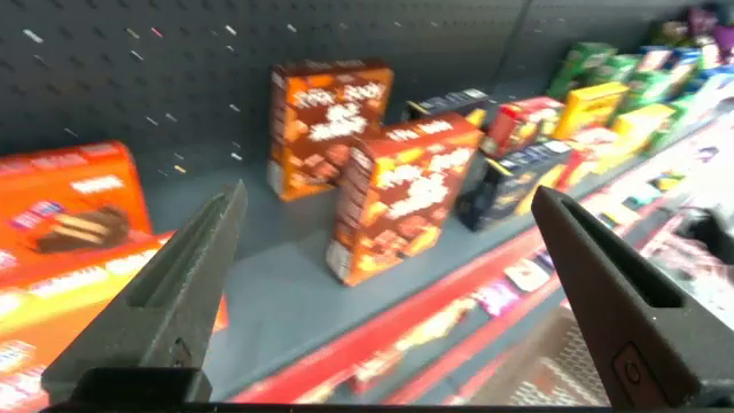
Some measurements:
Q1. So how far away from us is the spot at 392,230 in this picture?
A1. approximately 403 millimeters

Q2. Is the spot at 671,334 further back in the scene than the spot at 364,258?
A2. no

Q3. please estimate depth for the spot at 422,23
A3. approximately 577 millimeters

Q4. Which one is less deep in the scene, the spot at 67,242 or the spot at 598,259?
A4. the spot at 598,259

